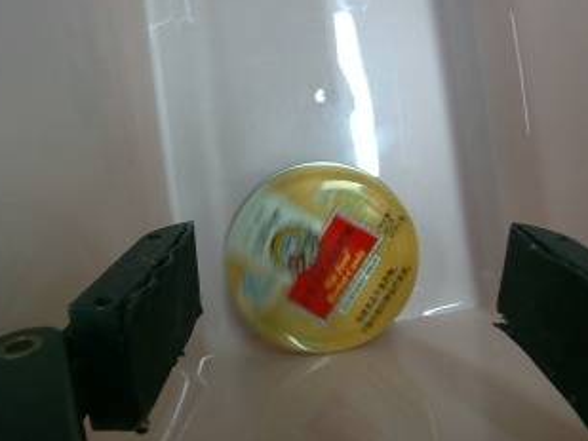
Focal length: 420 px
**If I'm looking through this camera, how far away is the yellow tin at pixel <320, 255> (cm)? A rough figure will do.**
About 17 cm.

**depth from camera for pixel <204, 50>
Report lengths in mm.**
Maybe 179 mm.

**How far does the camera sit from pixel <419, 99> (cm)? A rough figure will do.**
Its depth is about 18 cm.

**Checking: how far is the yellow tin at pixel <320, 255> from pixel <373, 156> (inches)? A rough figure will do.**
Roughly 2 in in a straight line.

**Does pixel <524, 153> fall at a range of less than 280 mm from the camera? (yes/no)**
yes

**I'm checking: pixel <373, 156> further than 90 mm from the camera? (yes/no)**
yes

